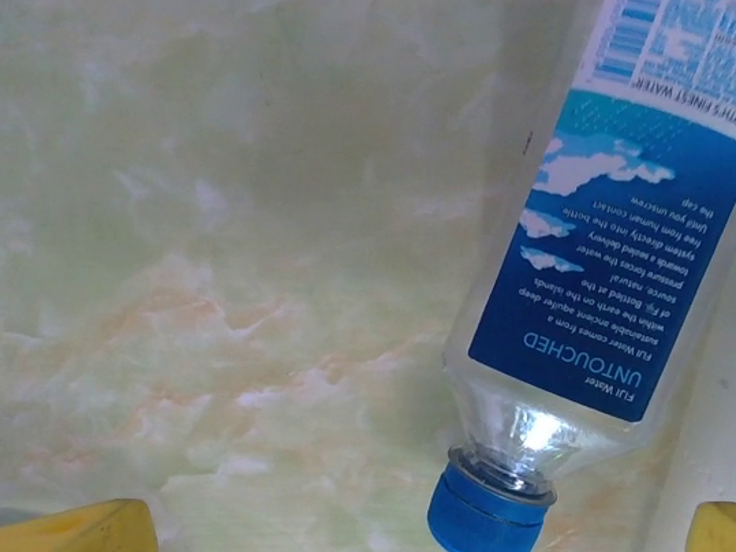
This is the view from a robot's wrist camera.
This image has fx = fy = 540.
If this photo were flipped horizontally, which side would the barcode be on, right or left?
[1] right
[2] left
2
Bucketing x into two bins where bin 0 is the left half, which does the barcode fall in, column 0 or column 1?
[1] column 1
[2] column 0
1
